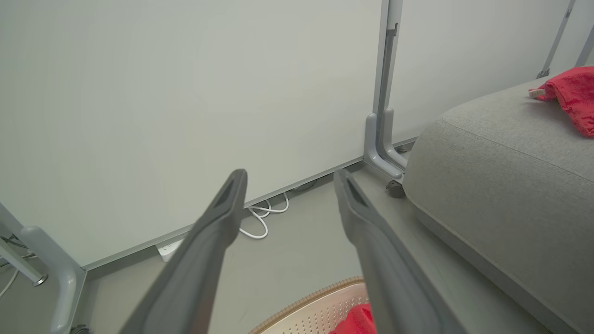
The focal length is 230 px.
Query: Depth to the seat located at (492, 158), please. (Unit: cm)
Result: 39.6 cm.
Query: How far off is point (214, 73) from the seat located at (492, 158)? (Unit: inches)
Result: 22.7 in.
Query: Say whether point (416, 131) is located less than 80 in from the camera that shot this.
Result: Yes.
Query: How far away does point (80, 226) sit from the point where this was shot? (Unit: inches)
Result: 20.6 in.
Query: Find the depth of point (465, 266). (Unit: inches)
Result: 21.8 in.
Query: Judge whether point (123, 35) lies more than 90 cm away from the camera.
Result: No.
